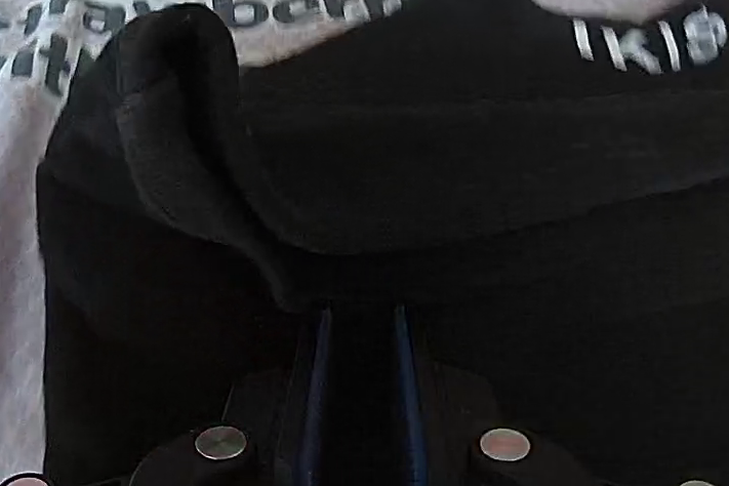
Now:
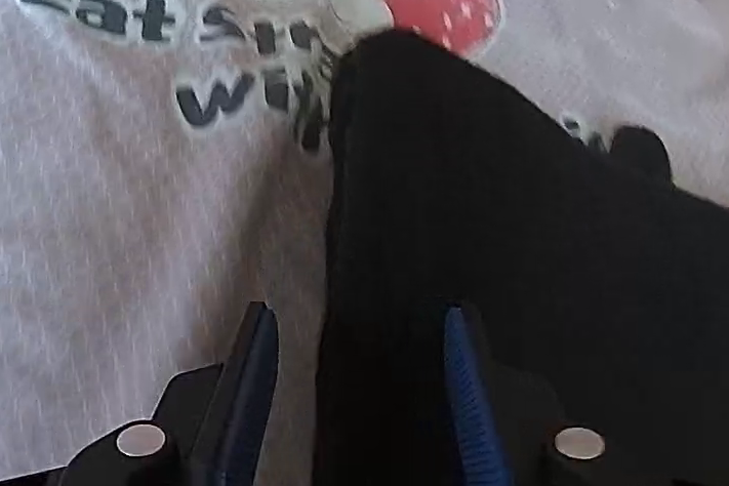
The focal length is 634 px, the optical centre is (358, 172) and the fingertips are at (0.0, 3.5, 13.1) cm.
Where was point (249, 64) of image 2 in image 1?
[9, 47]
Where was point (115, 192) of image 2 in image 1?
out of view
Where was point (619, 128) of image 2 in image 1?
out of view
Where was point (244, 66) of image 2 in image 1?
[3, 51]
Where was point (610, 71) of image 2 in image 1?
out of view
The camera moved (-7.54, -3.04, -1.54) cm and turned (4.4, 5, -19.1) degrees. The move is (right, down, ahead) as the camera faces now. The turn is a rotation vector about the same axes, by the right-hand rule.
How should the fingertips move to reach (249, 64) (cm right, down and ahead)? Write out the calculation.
In image 1: (9, 47)
Lens distortion: too large to triangulate
Depth by eye ≈ 18.8 cm
Right of the camera = (x - centre x) · depth / focal length = (249 - 358) · 18.8 / 634 = -3.2 cm
Down from the camera = (y - centre y) · depth / focal length = (64 - 172) · 18.8 / 634 = -3.2 cm
From the fingertips = (right, down, depth) - fingertips = (-3.2, -3.2, 18.8) - (0.0, 3.5, 13.1) = (-3.2, -6.7, 5.7) cm
Would the fingertips close on that exact spot? no
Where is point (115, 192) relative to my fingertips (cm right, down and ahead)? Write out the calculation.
In image 1: out of view, so can't triangulate
Depth by eye ≈ 15.5 cm
Right of the camera ≈ -6.3 cm
Down from the camera ≈ 0.5 cm
From the fingertips = (right, down, depth) - fingertips = (-6.3, 0.5, 15.5) - (0.0, 3.5, 13.1) = (-6.3, -3.0, 2.4) cm
Would the fingertips close on that exact spot? no
